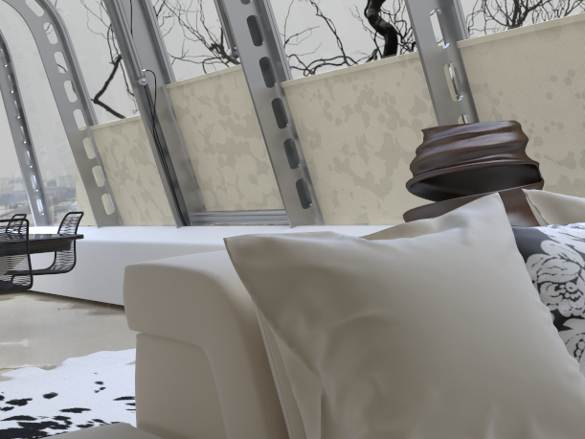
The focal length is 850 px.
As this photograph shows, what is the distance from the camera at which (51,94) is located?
28.9ft

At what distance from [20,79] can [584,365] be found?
8.63 m

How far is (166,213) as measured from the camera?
773 centimetres

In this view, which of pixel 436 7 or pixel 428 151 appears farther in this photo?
pixel 436 7

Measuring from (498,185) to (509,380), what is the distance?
2.73 metres

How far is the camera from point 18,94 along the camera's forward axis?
9416 mm

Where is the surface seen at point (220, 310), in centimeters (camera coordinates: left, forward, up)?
(15, 172, -18)

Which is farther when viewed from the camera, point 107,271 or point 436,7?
point 107,271

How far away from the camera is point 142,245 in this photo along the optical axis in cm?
713

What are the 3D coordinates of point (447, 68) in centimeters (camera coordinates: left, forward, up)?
(-86, 477, 84)

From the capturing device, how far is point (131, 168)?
26.0 feet

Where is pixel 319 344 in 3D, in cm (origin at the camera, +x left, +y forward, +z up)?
(-4, 147, -21)

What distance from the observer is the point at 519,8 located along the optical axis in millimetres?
4383

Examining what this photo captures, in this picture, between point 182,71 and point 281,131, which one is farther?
point 182,71

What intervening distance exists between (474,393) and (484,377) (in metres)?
0.03

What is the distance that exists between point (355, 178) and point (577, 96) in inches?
68.4

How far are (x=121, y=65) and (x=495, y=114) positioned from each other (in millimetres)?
3977

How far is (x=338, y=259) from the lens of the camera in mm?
1494

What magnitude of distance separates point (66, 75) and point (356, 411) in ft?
24.1

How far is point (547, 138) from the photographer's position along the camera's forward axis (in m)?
4.48

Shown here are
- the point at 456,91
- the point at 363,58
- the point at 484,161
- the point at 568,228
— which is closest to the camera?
the point at 568,228

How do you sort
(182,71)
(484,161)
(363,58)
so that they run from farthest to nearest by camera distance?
1. (182,71)
2. (363,58)
3. (484,161)

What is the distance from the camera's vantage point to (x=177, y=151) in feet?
23.2
